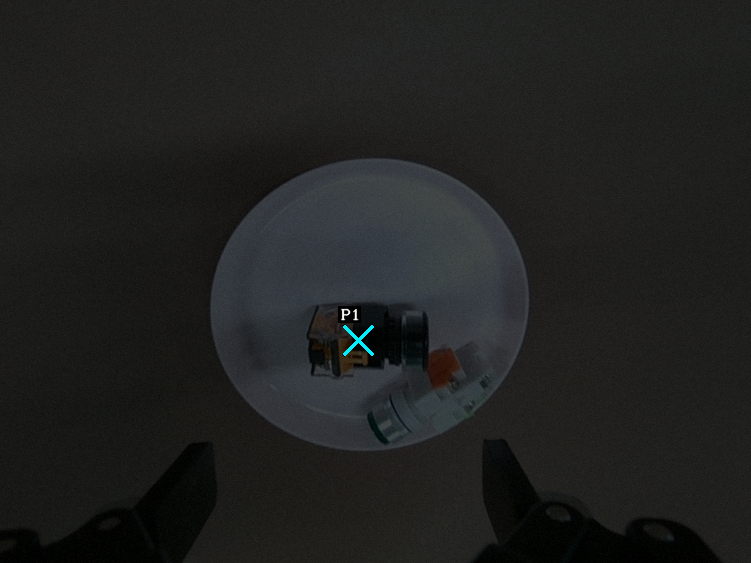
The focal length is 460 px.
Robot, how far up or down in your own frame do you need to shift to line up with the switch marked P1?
0.7 in up
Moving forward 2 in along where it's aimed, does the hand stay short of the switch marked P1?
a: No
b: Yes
b
